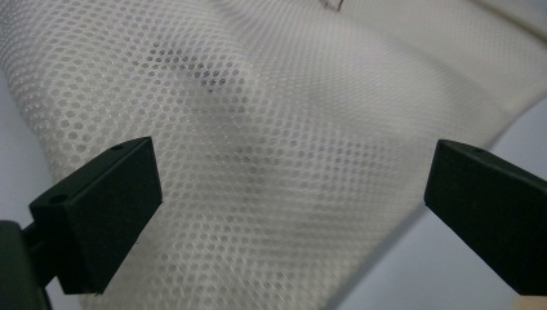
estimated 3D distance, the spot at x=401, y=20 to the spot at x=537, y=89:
124 mm.
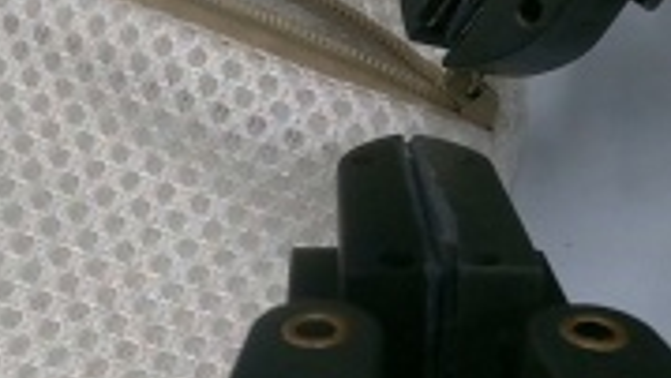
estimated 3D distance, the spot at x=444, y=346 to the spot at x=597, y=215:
68 mm.
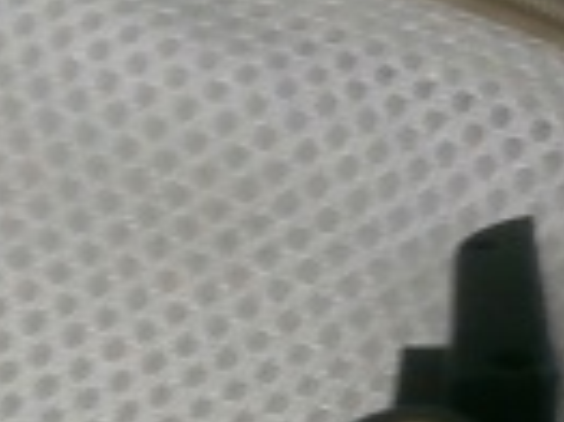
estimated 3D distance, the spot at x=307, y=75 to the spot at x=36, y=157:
34 mm.
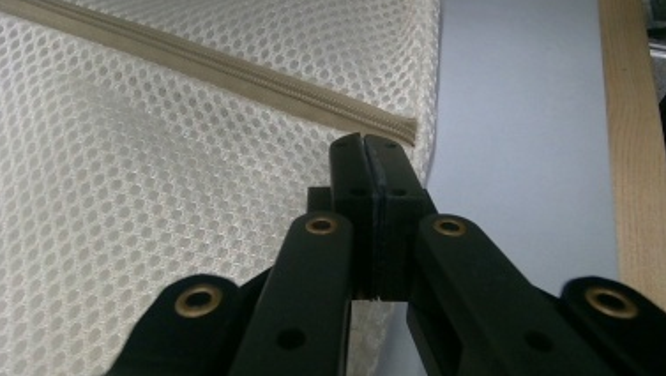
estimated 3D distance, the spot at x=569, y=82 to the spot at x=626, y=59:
51 mm.
